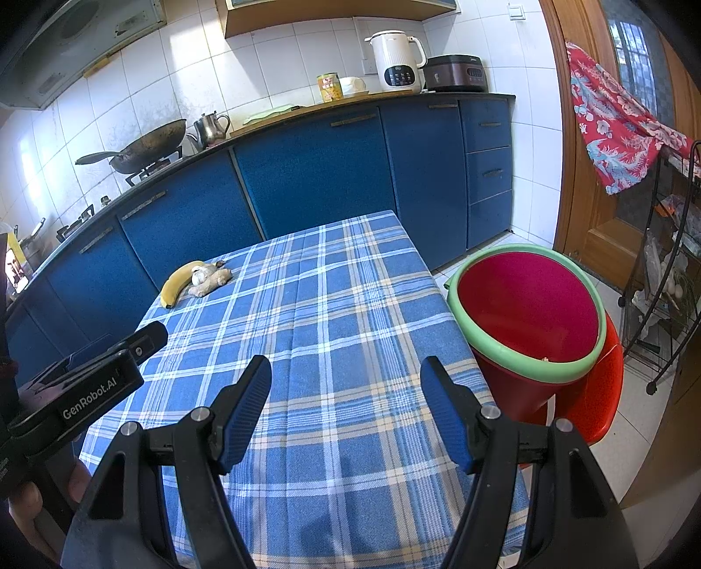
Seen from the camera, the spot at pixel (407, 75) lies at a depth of 30 in.
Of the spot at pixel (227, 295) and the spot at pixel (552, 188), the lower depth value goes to the spot at pixel (227, 295).
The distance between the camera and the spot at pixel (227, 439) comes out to 3 in.
